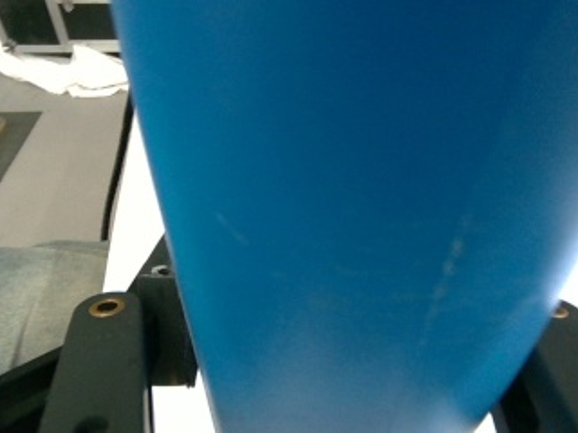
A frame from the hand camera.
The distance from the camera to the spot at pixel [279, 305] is 5 cm.
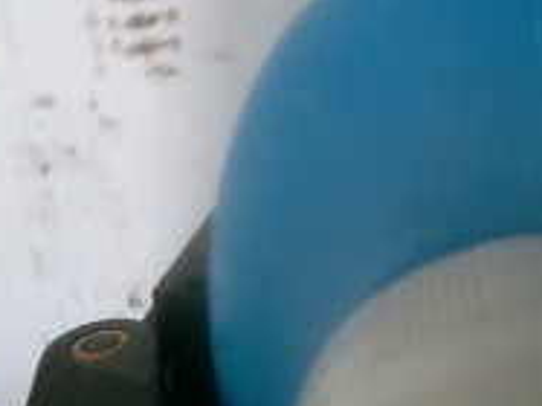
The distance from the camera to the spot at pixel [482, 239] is 7 cm.
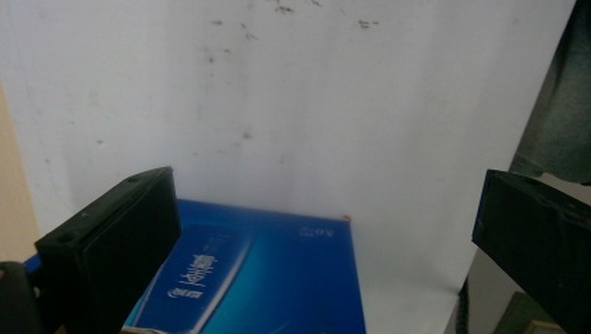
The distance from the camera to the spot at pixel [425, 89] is 27 cm.
